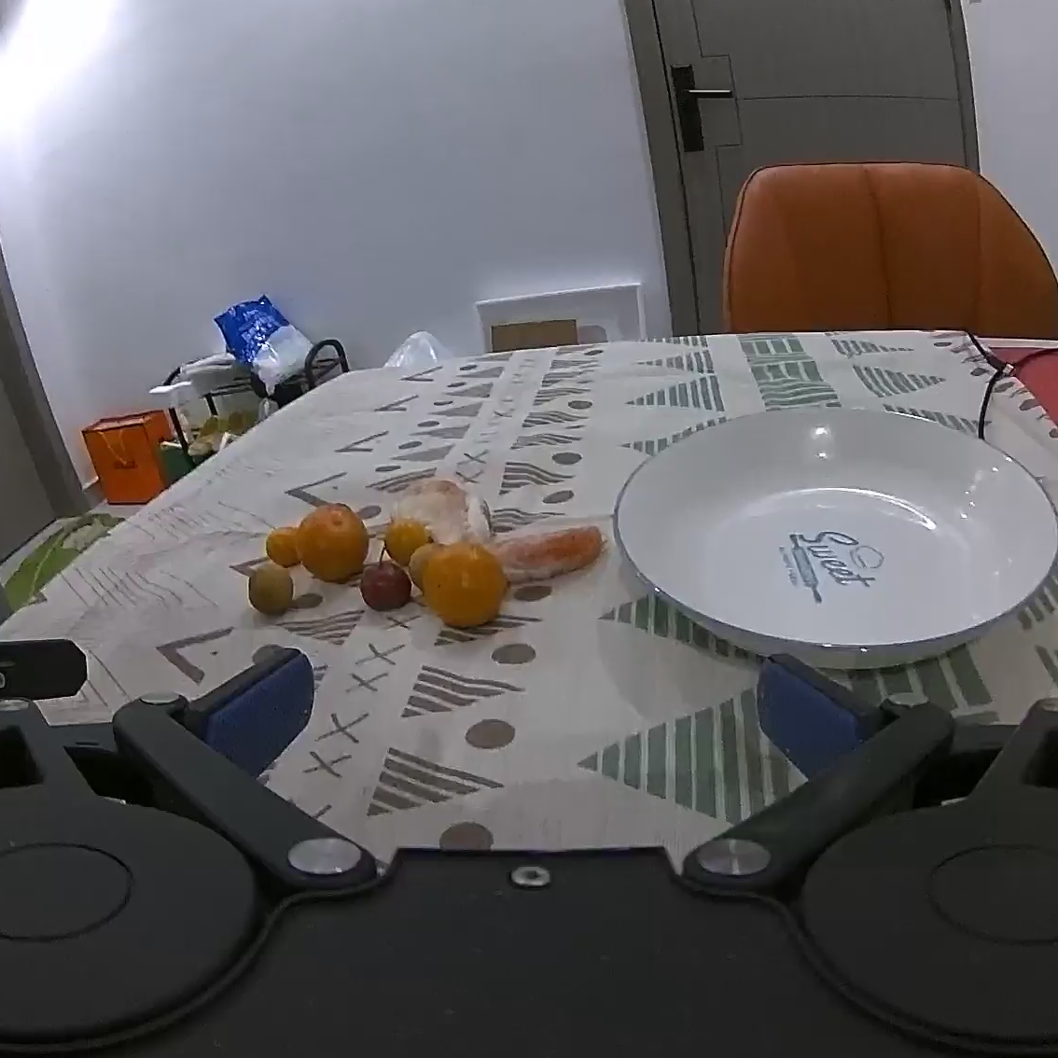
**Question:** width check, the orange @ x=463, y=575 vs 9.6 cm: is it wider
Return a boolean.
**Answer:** false

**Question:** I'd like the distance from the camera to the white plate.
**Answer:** The white plate sits 32.0 cm from the camera.

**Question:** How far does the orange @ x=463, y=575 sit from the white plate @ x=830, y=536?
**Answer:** The segment joining the white plate @ x=830, y=536 and the orange @ x=463, y=575 has a length of 17.9 cm.

